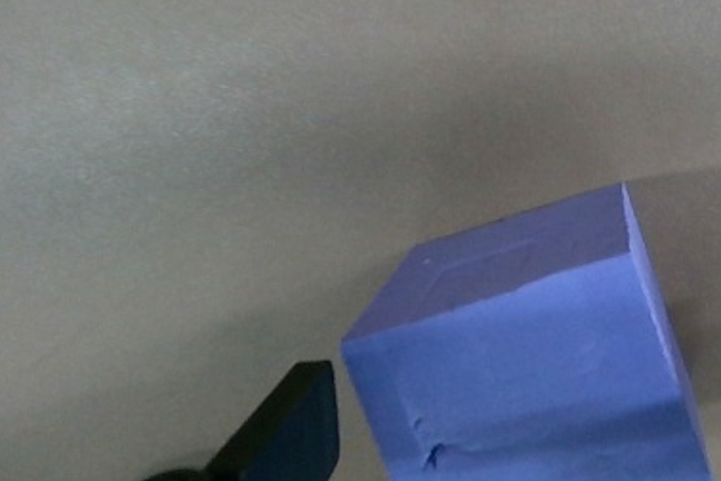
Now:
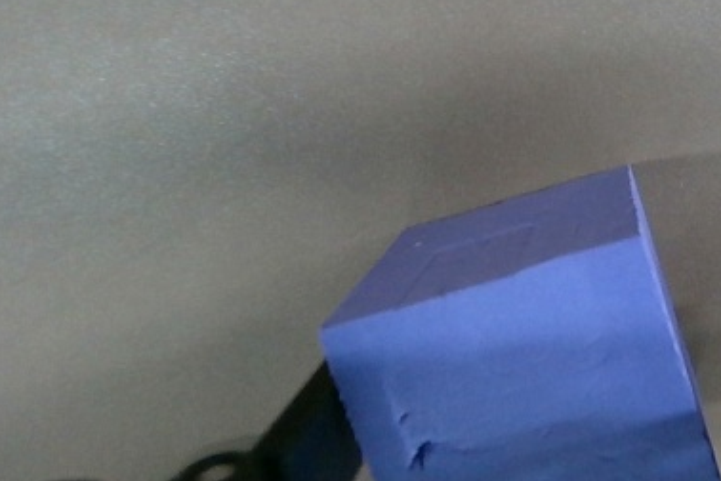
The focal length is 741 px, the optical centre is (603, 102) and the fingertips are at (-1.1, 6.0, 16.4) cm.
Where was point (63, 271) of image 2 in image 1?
[95, 292]
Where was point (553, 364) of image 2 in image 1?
[553, 371]
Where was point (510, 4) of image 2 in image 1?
[508, 34]
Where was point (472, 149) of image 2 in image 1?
[475, 170]
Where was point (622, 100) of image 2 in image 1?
[616, 121]
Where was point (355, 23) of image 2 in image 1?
[365, 55]
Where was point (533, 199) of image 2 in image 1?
[533, 216]
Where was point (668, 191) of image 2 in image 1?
[660, 206]
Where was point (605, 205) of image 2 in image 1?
[600, 222]
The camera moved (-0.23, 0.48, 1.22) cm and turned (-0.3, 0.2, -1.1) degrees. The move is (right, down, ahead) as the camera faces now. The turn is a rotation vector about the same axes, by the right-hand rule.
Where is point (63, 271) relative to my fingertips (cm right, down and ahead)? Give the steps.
In image 1: (95, 292)
Lens distortion: small
Corrected for the turn = (95, 292) rotated by (0.3, -0.2, 1.1) degrees = (88, 279)
Disparity in x = 88 - 63 = 25 px
Pixels from centre = 88 - 603 = -515 px
Depth = (focal length · move right - pixels from centre · move ahead) / disparity = (741 · (-0.23) - (-515) · 1.22) / 25 = (-170.43 - (-628.3)) / 25 = 457.87 / 25 = 18.3 cm
Right of the camera ≈ -13.5 cm
Down from the camera ≈ 4.2 cm
From the fingertips = (right, down, depth) - fingertips = (-13.5, 4.2, 18.3) - (-1.1, 6.0, 16.4) = (-12.4, -1.8, 1.9) cm
Is that point where the fingertips would close? no
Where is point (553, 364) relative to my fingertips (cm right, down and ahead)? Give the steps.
In image 1: (553, 371)
Lens distortion: small
Corrected for the turn = (553, 371) rotated by (0.3, -0.2, 1.1) degrees = (545, 366)
Disparity in x = 545 - 553 = -8 px, too small to triangulate
Estimated depth ≈ 12.9 cm
Right of the camera = (x - centre x) · depth / focal length = (553 - 603) · 12.9 / 741 = -0.9 cm
Down from the camera = (y - centre y) · depth / focal length = (364 - 102) · 12.9 / 741 = 4.6 cm
From the fingertips = (right, down, depth) - fingertips = (-0.9, 4.6, 12.9) - (-1.1, 6.0, 16.4) = (0.2, -1.4, -3.5) cm
Is that point where the fingertips would close? maybe
